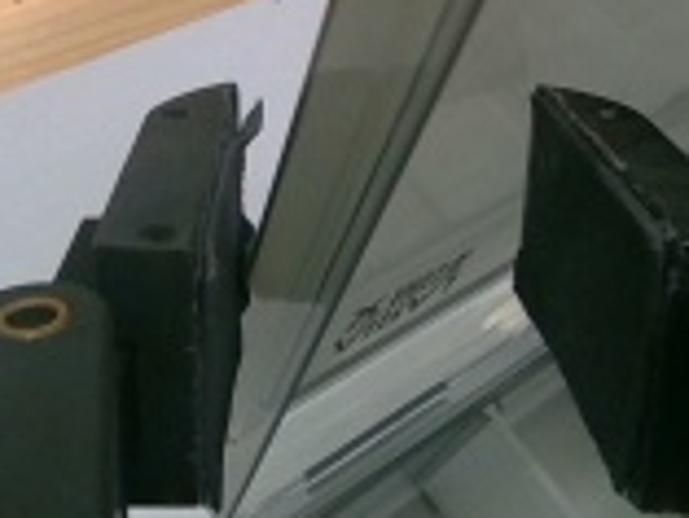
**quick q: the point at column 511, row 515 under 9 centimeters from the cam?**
no

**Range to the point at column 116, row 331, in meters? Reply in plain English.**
The point at column 116, row 331 appears at a camera distance of 0.078 meters.

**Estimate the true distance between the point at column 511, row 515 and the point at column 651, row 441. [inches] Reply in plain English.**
distance from the point at column 511, row 515 to the point at column 651, row 441 is roughly 4.0 inches

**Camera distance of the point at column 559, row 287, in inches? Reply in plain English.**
The point at column 559, row 287 has a depth from the camera of 3.8 inches.

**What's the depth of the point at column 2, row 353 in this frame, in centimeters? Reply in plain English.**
Along the camera's viewing axis, the point at column 2, row 353 is 6.8 centimeters out.

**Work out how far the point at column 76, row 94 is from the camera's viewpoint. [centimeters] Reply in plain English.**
The distance from the camera to the point at column 76, row 94 is 23.4 centimeters.

